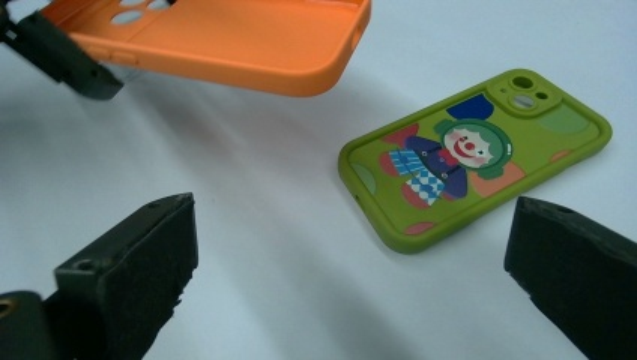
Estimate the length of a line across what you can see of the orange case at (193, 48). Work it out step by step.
Physical size ≈ 12.2 cm
Edge pixels: (83, 48), (353, 48)
Size in the image = 353 − 83 = 270 px
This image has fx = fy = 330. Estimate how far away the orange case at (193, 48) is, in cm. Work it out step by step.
Distance from the camera = focal length × physical size / size in the image = 330 × 12.2 / 270 = 14.9 cm
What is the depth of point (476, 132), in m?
0.19
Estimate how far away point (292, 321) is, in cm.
15.6
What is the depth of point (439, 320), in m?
0.15
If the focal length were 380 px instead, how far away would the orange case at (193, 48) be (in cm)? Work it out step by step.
Distance from the camera = focal length × physical size / size in the image = 380 × 12.2 / 270 = 17.2 cm
